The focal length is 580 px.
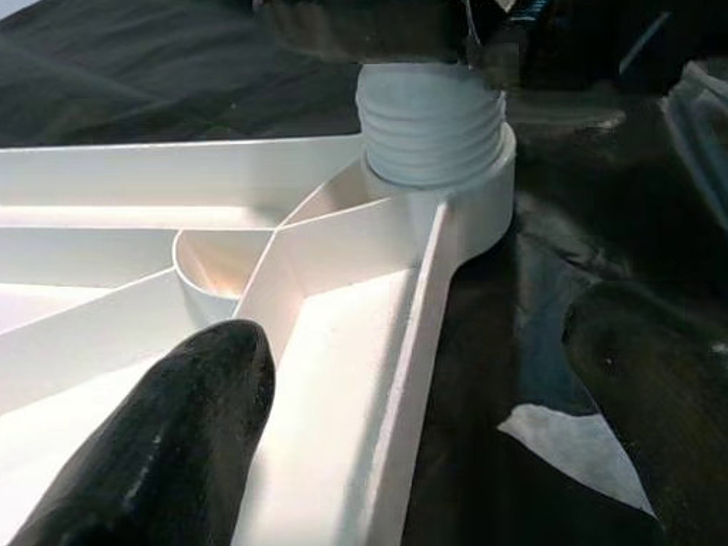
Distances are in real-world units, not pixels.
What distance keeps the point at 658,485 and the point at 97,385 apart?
0.179 metres

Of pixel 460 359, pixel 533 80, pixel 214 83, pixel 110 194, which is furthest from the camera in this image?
pixel 214 83

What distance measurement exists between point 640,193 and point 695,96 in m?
0.070

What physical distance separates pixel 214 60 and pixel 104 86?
0.258 feet

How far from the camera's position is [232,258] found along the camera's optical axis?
8.17 inches

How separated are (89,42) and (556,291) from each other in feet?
1.431

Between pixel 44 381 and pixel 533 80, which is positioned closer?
pixel 533 80

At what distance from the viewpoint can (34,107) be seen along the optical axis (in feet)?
1.283

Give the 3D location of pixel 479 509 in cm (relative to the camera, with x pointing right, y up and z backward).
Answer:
(3.0, -6.1, -14.9)

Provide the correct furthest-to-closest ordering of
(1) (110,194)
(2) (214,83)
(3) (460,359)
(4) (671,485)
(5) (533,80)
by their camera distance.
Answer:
(2) (214,83)
(1) (110,194)
(3) (460,359)
(5) (533,80)
(4) (671,485)

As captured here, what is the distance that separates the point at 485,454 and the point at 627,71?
0.337ft

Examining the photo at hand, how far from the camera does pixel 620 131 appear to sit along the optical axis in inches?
9.50

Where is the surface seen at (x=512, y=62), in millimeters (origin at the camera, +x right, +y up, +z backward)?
(33, 47, -128)

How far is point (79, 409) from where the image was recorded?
0.194 metres

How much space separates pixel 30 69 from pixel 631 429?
1.643 feet

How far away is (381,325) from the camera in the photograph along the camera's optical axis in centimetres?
18.9

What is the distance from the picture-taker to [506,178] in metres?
0.200

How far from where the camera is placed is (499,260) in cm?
20.7

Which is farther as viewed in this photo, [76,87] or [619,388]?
[76,87]

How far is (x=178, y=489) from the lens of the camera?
6.5 centimetres

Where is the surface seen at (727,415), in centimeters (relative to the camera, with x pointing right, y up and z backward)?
(4.2, -1.6, -6.6)

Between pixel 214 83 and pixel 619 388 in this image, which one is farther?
pixel 214 83

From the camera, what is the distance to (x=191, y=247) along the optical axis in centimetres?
20.8
